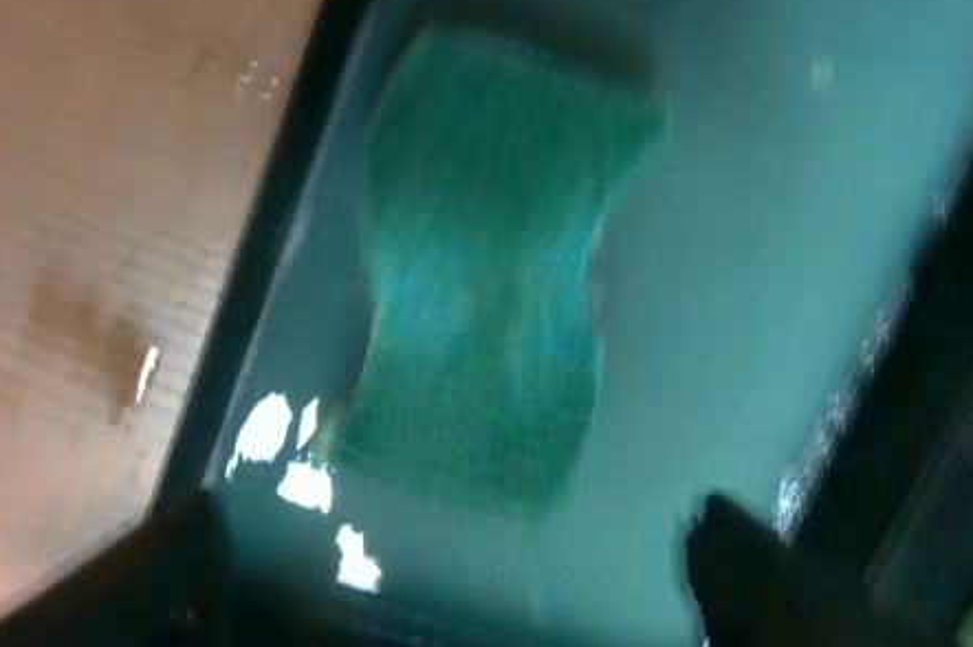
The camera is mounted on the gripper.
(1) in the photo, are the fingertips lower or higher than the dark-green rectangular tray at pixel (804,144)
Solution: Lower
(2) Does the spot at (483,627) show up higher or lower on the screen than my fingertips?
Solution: Lower
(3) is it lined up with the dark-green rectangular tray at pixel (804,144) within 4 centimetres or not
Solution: No
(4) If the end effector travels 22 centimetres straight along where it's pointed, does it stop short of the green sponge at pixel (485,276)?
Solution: No
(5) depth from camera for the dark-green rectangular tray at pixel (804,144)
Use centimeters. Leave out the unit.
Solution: 19.9
